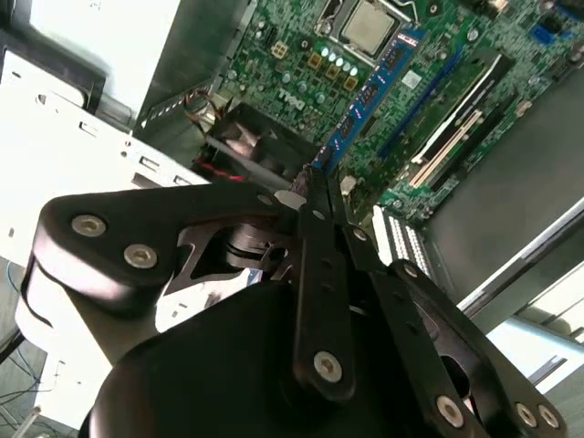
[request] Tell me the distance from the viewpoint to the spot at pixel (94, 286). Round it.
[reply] 7 cm
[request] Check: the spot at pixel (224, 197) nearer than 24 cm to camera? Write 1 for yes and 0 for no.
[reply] 1
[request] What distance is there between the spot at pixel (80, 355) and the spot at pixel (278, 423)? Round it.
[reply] 4 cm
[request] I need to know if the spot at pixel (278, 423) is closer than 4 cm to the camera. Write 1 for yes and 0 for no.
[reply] 0
